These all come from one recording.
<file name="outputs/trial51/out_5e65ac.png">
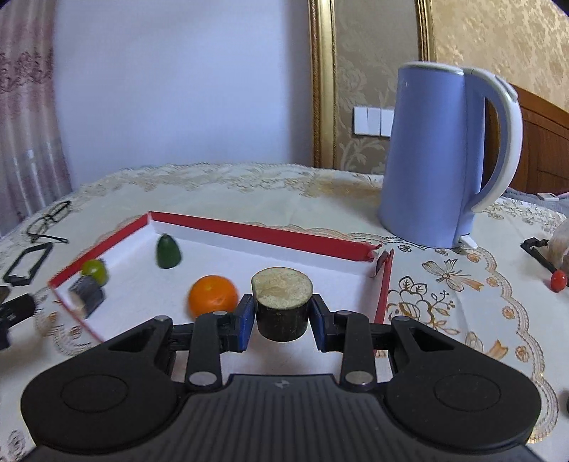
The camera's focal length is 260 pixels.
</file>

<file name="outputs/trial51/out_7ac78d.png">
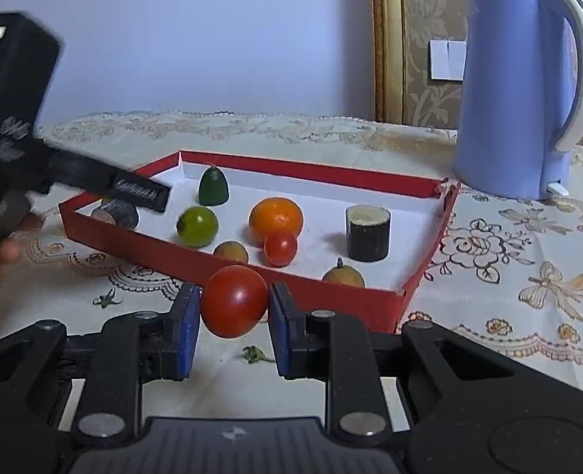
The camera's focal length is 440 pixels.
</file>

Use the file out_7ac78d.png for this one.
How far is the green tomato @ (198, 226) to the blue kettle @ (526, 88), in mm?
Looks like 355 mm.
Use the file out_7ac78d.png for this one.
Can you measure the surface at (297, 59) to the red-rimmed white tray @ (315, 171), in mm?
I get 718 mm.
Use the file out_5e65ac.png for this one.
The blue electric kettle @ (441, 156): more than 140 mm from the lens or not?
Yep
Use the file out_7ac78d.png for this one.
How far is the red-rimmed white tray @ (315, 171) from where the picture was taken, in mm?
Its depth is about 449 mm.
